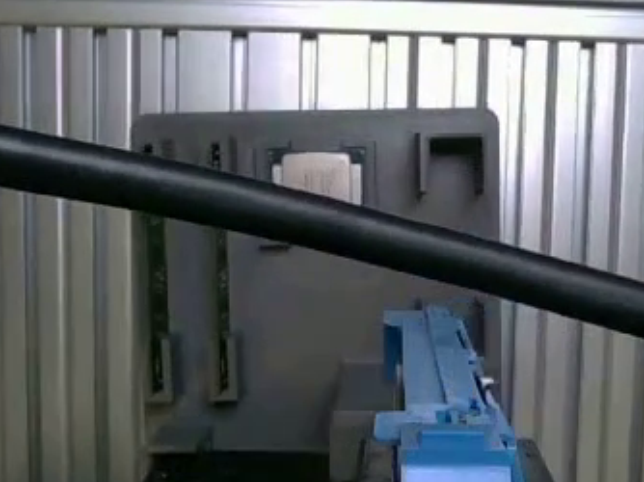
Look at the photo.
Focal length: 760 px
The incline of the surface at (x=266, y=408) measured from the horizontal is 6 degrees.
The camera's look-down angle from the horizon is 86 degrees.
